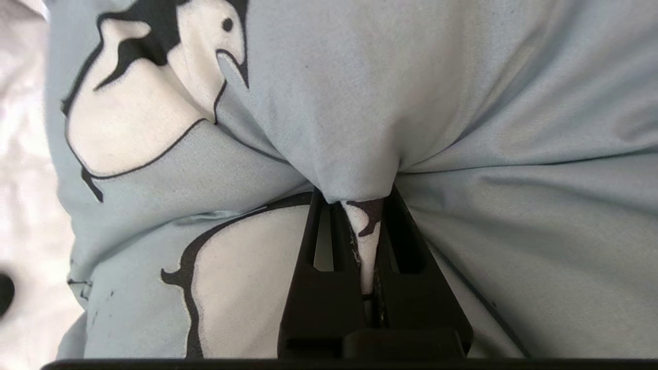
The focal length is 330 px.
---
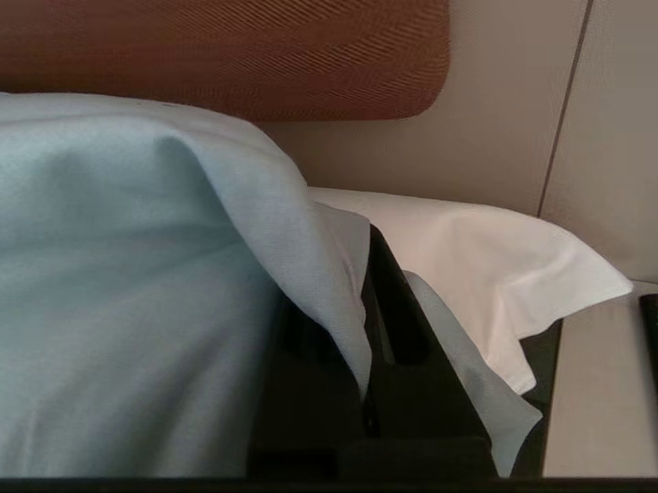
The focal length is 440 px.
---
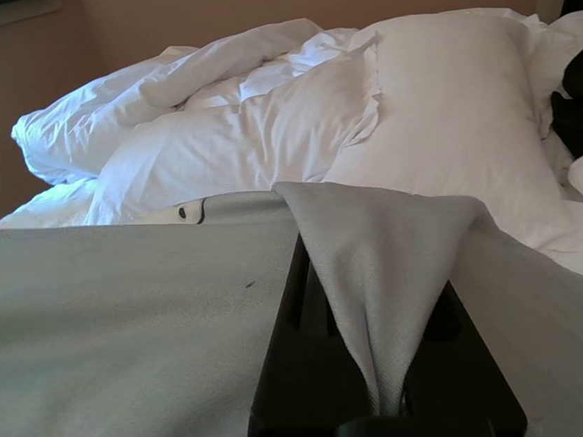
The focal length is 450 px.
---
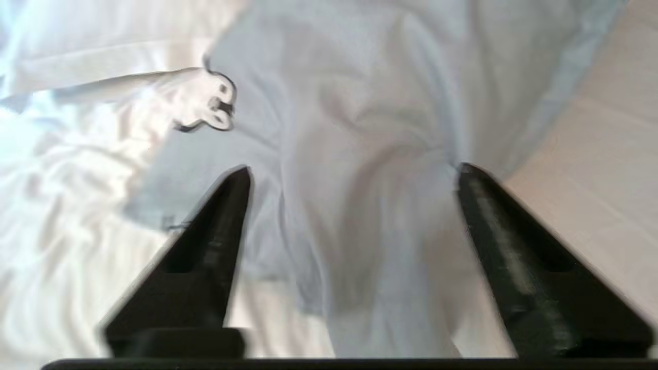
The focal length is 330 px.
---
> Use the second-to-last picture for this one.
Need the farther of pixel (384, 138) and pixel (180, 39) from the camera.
pixel (180, 39)
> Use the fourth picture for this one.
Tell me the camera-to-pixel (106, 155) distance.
approx. 48.8 cm
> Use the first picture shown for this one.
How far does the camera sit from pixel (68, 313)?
approx. 32.4 cm
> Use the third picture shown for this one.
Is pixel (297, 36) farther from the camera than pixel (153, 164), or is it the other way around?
pixel (297, 36)
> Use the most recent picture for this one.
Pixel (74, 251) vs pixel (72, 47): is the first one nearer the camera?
yes
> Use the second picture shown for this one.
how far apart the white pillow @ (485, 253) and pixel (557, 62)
approx. 14.2 cm
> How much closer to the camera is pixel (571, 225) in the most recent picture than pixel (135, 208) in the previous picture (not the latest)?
81.9 cm
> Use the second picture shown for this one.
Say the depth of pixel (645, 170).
approx. 32.1 cm
